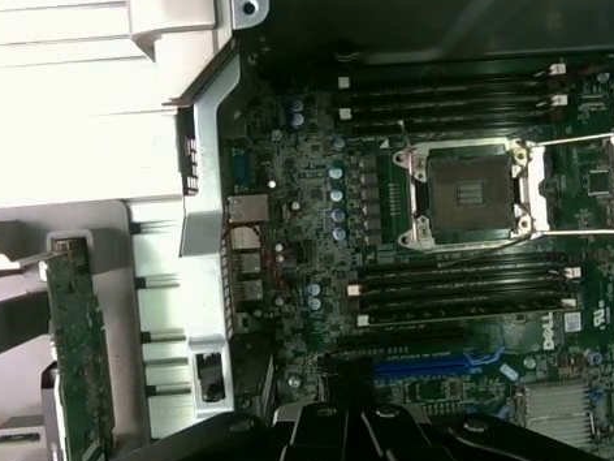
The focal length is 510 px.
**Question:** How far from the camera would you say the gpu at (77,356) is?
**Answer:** ~30.9 cm

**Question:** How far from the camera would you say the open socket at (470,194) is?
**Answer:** ~34.8 cm

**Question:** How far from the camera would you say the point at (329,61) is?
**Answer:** ~33.1 cm

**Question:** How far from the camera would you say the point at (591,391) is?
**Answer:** ~35.3 cm

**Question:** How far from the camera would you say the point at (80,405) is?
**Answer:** ~31.0 cm

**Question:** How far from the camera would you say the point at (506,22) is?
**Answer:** ~28.2 cm

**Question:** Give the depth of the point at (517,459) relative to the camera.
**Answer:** ~9.1 cm

